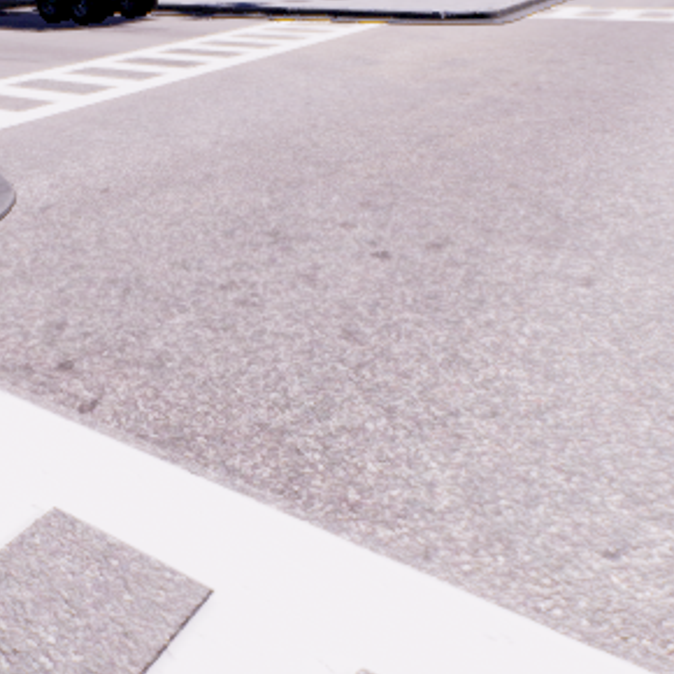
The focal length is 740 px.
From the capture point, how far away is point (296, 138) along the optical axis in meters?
8.87

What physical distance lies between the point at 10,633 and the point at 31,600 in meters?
0.15

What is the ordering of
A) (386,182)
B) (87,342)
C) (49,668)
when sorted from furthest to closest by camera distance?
(386,182) > (87,342) > (49,668)

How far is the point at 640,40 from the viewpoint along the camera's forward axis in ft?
54.7

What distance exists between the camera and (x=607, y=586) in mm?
3057

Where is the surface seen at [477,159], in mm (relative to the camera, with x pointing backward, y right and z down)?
(-8275, 1395, -1882)

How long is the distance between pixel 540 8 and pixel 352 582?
22.5 metres

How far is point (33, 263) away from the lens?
5.28m

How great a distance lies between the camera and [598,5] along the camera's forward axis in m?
23.5

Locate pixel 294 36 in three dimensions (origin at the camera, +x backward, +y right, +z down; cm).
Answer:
(-1741, -110, -706)

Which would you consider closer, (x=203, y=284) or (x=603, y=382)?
(x=603, y=382)

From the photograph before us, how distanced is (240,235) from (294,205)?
2.92 ft

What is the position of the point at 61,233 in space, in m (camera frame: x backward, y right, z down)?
(-5.84, -2.29, -0.86)

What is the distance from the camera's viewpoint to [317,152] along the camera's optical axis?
8.34 m

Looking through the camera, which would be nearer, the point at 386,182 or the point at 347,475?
the point at 347,475

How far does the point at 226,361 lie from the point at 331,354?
61 cm

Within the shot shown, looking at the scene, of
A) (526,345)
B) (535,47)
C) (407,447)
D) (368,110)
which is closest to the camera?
(407,447)

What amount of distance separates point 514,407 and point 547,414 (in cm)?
15

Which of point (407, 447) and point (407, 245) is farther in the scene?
point (407, 245)

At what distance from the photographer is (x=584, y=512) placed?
134 inches

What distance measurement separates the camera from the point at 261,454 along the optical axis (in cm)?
353

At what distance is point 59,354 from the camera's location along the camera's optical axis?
164 inches

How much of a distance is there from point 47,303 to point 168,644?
287 centimetres
